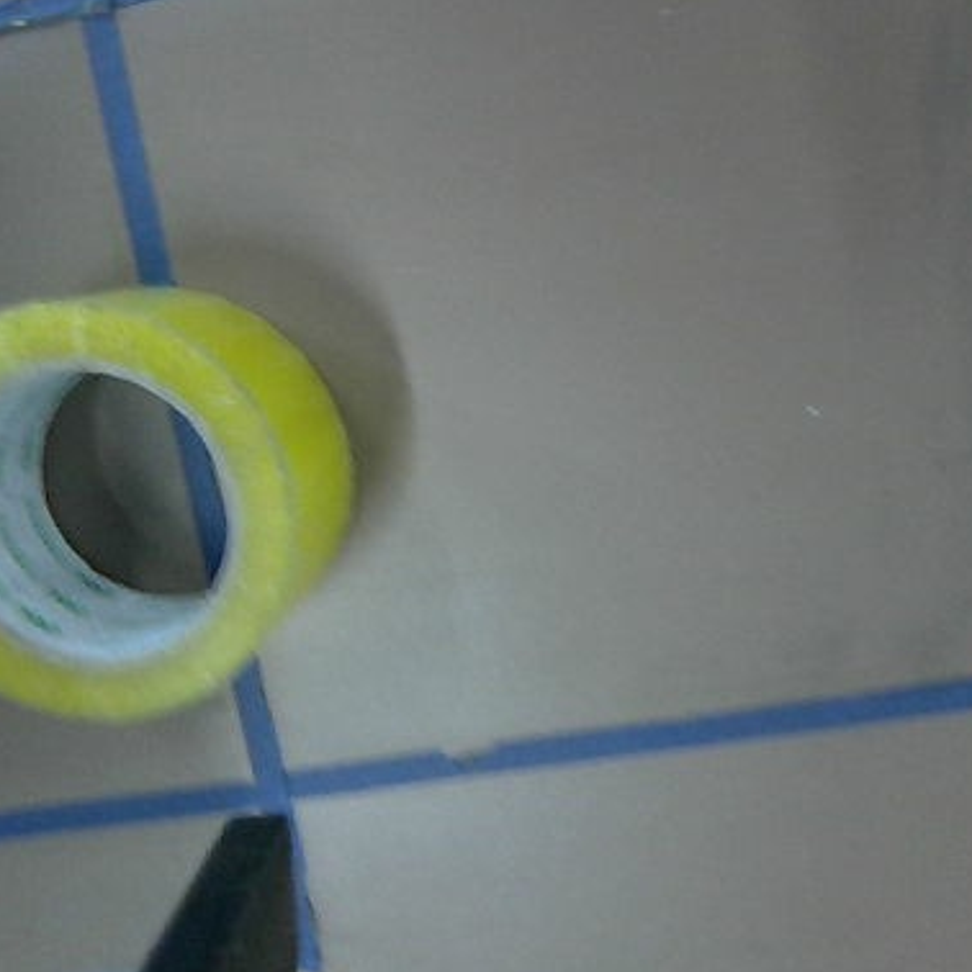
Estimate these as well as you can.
the tape at 68,641 offset from gripper (L/R): left 144 millimetres
the tape at 68,641 depth: 316 millimetres
